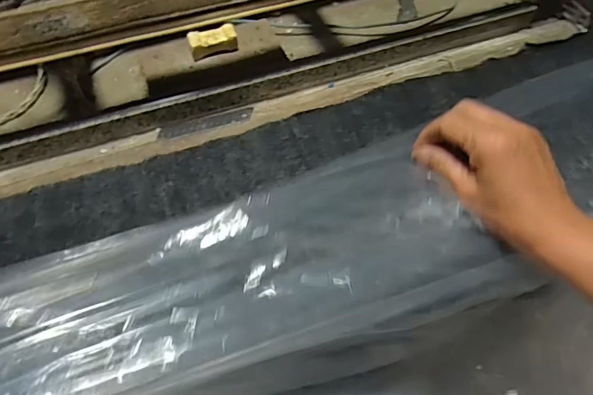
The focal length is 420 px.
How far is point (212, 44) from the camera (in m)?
0.423
